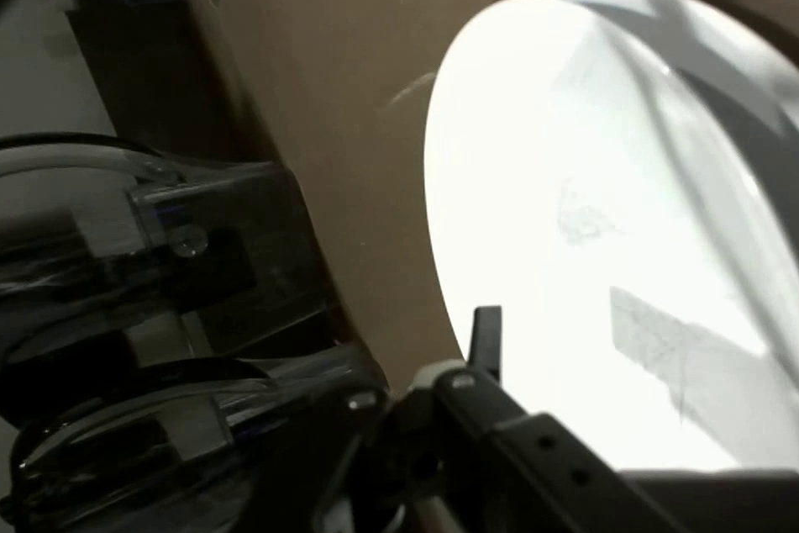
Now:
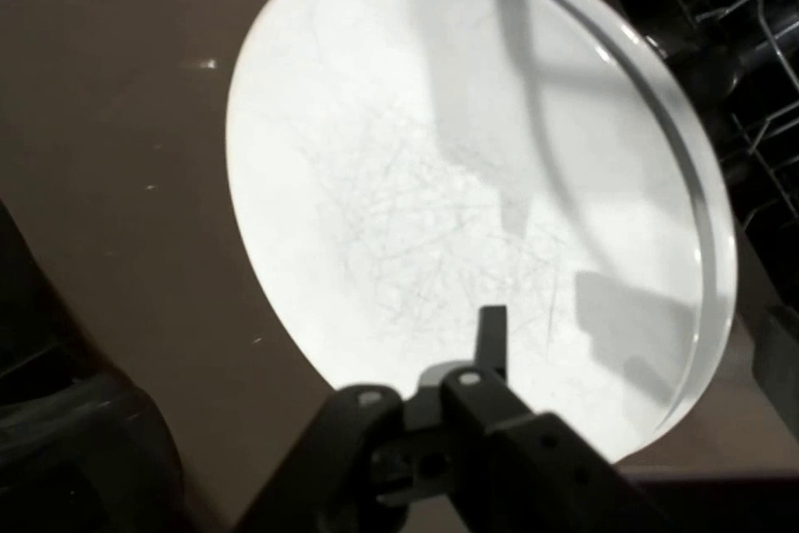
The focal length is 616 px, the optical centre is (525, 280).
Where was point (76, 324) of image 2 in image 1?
[339, 295]
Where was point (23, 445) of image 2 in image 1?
[285, 395]
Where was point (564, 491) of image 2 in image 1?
on the gripper
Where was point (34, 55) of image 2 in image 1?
[326, 64]
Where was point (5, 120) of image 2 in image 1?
[305, 118]
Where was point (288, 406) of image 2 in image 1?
hidden
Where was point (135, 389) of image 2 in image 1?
[374, 362]
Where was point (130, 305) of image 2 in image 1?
[376, 290]
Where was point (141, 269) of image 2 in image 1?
[385, 260]
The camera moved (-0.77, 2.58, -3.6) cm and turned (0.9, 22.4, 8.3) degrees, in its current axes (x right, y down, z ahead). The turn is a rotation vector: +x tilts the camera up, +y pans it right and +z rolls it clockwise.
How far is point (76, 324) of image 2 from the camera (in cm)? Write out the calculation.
In image 1: (339, 295)
Lens distortion: small
Without the rotation = (339, 295) rotated by (-0.9, -22.4, -8.3) degrees = (30, 363)
Shift in x = 30 - 76 = -46 px
Pixels from centre = 30 - 525 = -495 px
Depth = (focal length * move right - pixels from centre * move ahead) / shift = (616 * (-0.77) - (-495) * (-3.6)) / (-46) = (-474.32 - 1782) / (-46) = -2256.32 / (-46) = 49.1 cm
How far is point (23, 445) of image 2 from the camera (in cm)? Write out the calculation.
In image 1: (285, 395)
Lens distortion: small
Without the rotation = (285, 395) rotated by (-0.9, -22.4, -8.3) degrees = (-35, 503)
Shift in x = -35 - 23 = -58 px
Pixels from centre = -35 - 525 = -560 px
Depth = (focal length * move right - pixels from centre * move ahead) / shift = (616 * (-0.77) - (-560) * (-3.6)) / (-58) = (-474.32 - 2016) / (-58) = -2490.32 / (-58) = 42.9 cm
